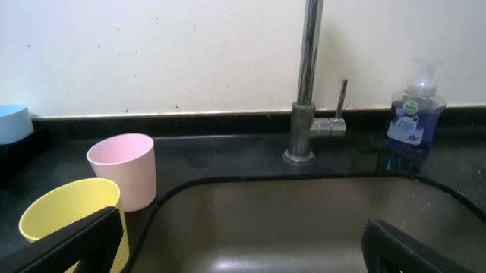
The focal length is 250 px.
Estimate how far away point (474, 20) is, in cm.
43.2
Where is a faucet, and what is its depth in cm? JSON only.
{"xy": [307, 127], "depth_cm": 38.5}
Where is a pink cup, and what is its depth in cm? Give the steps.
Position in the image: (125, 148)
Endpoints: (113, 136), (147, 204)
Apparent size = sqrt((147 - 113)^2 + (204 - 136)^2) = 76 px
True size ≈ 10.2 cm
Distance = focal length * true size / apparent size = 250 * 10.2 / 76 = 33.6 cm
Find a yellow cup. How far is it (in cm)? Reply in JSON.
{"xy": [77, 199], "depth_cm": 24.9}
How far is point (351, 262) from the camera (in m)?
0.42
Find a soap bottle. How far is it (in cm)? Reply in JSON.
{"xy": [418, 106], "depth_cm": 40.2}
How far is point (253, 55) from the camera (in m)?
0.45
